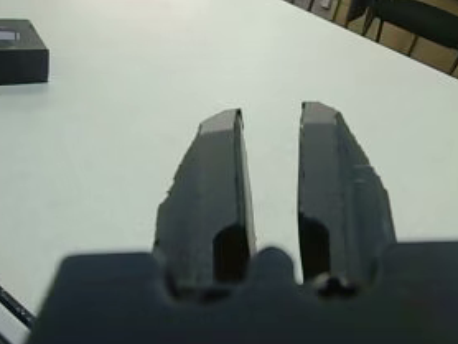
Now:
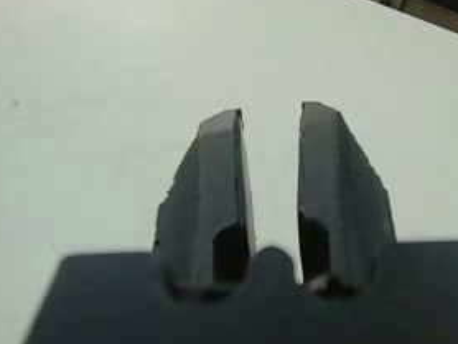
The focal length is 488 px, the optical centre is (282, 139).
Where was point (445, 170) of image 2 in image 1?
out of view
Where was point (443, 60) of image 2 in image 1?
out of view
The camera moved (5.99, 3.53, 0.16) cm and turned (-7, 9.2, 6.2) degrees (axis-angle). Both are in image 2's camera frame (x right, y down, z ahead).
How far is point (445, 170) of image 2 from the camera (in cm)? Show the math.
Match in image 1: out of view, so can't triangulate
Estimated depth ≈ 33.2 cm
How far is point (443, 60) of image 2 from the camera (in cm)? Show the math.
Match in image 1: out of view, so can't triangulate
Estimated depth ≈ 50.1 cm
